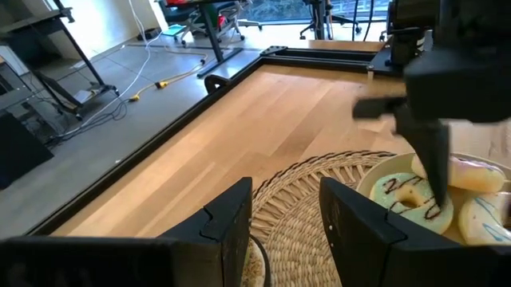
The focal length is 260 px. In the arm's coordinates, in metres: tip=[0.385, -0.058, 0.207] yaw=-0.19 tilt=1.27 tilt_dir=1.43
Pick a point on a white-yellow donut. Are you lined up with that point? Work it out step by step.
White-yellow donut: at (485, 216)
Going straight down, the gripper lands: below the picture
Gap right in the picture ≈ 0.162 m
Gap up in the picture ≈ 0.060 m
Picture right, in the arm's axes = (cos(yaw), sin(yaw)) = (cos(-0.19), sin(-0.19)) = (0.982, -0.189)
Picture up, in the arm's axes = (-sin(yaw), cos(yaw)) = (0.189, 0.982)
Move = gap right * picture right + gap up * picture up = 0.162 * (0.982, -0.189) + 0.060 * (0.189, 0.982) = (0.170, 0.028) m
Goal = tip + move = (0.385, -0.058) + (0.170, 0.028) = (0.555, -0.030) m
Distance to move = sqrt(0.170^2 + 0.028^2) = 0.172 m
Lined up (within 0.02 m)? 0.172 >= 0.02, so no
